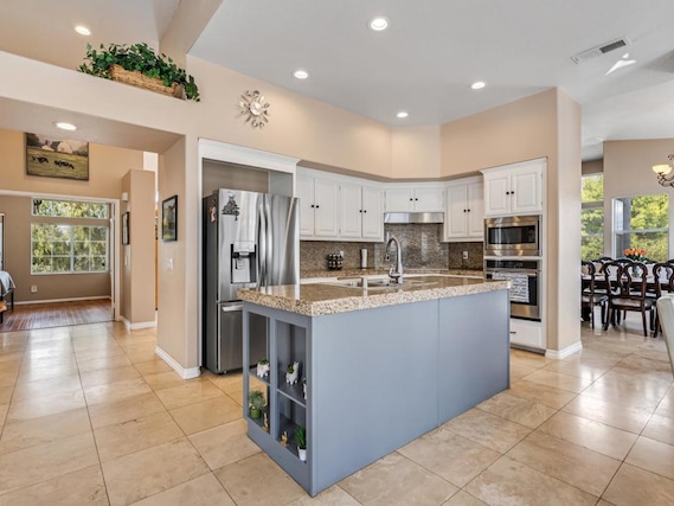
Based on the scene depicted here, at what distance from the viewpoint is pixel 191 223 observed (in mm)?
3418

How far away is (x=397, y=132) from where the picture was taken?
210 inches

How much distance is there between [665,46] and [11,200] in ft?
36.9

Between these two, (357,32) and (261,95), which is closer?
(357,32)

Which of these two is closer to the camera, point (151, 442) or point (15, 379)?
point (151, 442)

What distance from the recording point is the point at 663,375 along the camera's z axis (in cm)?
341

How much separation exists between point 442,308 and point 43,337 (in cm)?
548

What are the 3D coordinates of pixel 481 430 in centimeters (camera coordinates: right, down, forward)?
(94, 116, 237)

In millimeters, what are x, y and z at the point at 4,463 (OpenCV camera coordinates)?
(-1865, 1180, 1999)

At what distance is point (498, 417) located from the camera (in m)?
2.56

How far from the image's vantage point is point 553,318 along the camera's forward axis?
4006mm

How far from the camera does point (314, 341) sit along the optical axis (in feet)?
5.68

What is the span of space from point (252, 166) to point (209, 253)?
1.07m

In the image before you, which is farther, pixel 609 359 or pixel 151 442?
pixel 609 359

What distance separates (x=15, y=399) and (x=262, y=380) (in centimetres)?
228

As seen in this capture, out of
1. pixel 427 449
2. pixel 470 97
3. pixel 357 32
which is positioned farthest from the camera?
pixel 470 97

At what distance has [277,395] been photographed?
205cm

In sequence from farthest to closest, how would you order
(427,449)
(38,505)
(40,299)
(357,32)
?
(40,299) → (357,32) → (427,449) → (38,505)

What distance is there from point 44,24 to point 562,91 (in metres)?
5.55

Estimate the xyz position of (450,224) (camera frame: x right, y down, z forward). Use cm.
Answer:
(169, -42, 538)

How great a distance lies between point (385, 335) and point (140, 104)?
9.30 ft

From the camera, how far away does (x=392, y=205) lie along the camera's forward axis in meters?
5.62

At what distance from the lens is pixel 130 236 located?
5.52 m
